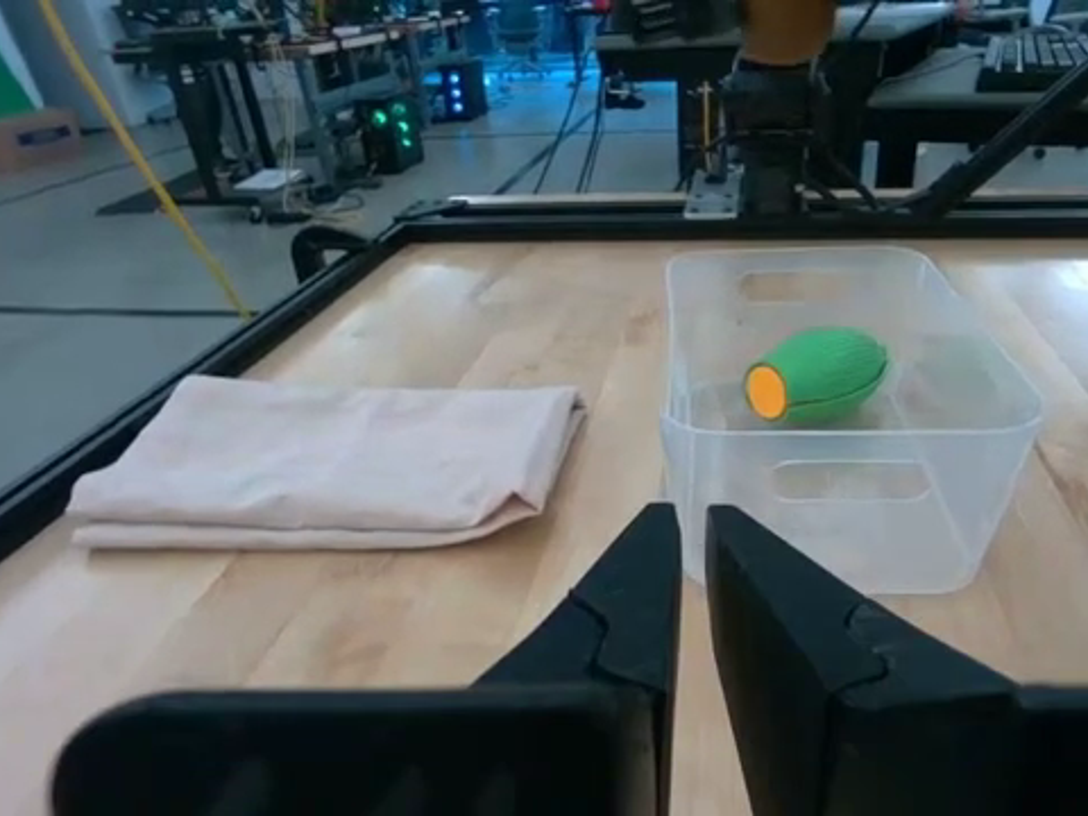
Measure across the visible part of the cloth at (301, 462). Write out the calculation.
Real size ≈ 22.4 cm
Endpoints: (114, 462), (561, 462)
Apparent size = 561 - 114 = 447 px
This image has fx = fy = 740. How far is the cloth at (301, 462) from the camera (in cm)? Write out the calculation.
Distance = focal length · real size / apparent size = 740 · 22.4 / 447 = 37.1 cm
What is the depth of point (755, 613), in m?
0.078
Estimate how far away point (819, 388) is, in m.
0.365
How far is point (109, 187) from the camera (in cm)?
461.6
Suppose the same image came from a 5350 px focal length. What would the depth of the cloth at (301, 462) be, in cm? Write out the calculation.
Distance = focal length · real size / apparent size = 5350 · 22.4 / 447 = 268.1 cm
